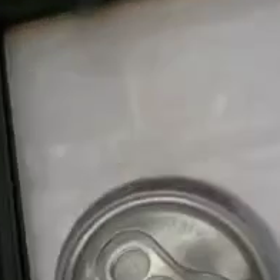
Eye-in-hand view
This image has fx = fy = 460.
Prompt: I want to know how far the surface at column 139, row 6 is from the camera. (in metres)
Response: 0.270 metres

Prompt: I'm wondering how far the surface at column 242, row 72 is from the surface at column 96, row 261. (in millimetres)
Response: 127 millimetres

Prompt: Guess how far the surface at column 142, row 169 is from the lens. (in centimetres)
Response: 25.0 centimetres

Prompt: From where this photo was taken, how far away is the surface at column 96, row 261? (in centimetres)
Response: 24.4 centimetres

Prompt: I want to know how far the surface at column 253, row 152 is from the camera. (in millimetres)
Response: 246 millimetres

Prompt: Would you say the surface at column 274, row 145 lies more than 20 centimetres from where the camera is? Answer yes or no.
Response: Yes

